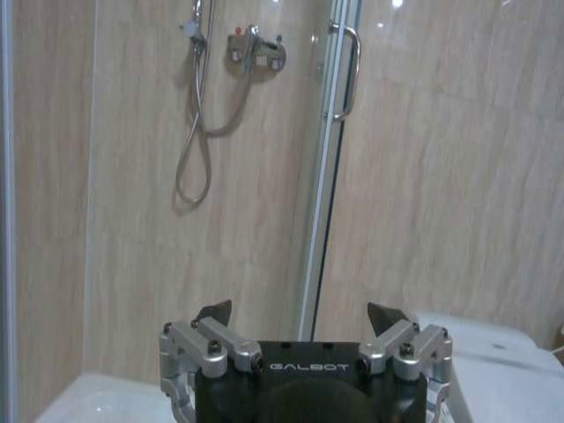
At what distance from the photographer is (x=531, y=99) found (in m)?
1.124

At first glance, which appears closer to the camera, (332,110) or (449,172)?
(332,110)

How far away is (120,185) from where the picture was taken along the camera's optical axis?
3.657 feet

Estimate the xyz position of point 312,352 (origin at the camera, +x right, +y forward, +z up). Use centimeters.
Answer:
(1.3, 15.1, -5.4)

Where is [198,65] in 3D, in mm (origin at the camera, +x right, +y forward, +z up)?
(-326, 1068, 411)

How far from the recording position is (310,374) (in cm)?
14.0

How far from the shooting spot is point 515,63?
3.646 feet

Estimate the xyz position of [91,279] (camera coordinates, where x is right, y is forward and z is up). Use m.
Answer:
(-0.781, 1.148, -0.197)

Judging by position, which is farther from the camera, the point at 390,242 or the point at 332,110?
the point at 390,242

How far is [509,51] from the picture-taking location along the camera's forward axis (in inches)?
43.55

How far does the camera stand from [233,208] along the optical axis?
1133 mm

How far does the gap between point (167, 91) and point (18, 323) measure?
0.722 meters

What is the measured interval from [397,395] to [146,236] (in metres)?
1.172

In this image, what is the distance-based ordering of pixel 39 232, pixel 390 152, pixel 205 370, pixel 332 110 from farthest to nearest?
pixel 390 152
pixel 39 232
pixel 332 110
pixel 205 370

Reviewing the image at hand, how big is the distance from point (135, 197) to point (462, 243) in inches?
51.41

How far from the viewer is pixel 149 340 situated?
1179 millimetres

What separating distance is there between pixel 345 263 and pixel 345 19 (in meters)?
0.705

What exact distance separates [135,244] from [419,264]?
44.89 inches

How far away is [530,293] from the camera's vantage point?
1.194 m

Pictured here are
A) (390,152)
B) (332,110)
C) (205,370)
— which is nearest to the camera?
(205,370)

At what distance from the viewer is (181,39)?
106.7cm

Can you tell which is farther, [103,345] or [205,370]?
[103,345]

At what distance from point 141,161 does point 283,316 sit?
0.718 metres
